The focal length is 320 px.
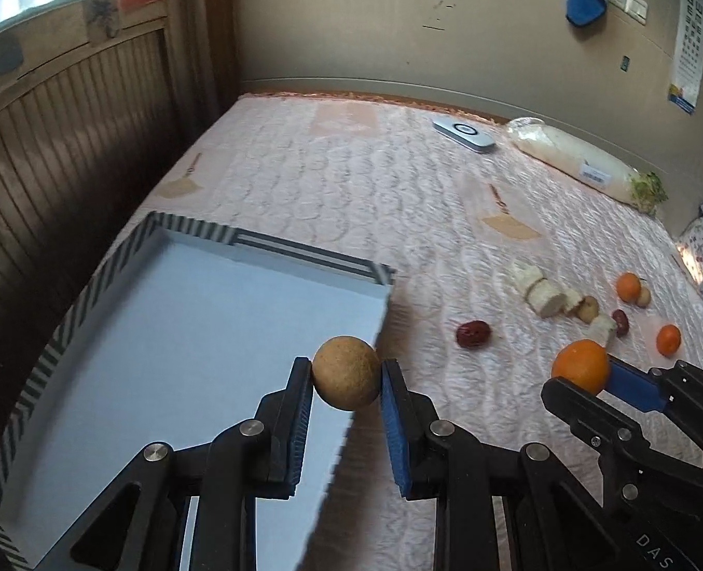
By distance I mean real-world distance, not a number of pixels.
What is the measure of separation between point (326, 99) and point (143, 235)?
16.82 inches

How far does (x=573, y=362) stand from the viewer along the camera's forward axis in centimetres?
12.2

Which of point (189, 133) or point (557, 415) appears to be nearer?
point (557, 415)

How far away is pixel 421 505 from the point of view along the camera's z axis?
15.5cm

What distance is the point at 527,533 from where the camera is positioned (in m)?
0.04

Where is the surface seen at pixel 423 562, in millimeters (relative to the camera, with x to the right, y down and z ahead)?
(43, 161, 131)

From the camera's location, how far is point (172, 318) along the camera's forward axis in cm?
22.0

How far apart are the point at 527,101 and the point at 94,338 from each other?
964 mm

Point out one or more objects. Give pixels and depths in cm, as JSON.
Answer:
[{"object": "striped tray", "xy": [89, 297], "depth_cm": 18.7}, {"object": "quilted bed", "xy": [348, 188], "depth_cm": 33.6}, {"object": "red date", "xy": [473, 334], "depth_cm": 21.6}, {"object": "round brown fruit", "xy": [346, 372], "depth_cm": 10.9}]

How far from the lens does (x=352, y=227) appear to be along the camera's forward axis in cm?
29.6

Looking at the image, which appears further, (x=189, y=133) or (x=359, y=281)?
(x=189, y=133)

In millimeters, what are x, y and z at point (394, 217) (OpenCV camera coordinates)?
(42, -67, 310)

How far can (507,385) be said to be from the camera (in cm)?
20.7

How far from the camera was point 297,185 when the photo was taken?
337 mm

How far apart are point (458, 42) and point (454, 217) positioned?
1.884 ft

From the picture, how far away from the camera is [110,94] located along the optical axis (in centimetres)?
30.9

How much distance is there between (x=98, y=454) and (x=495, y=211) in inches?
17.36

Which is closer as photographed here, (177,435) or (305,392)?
(305,392)
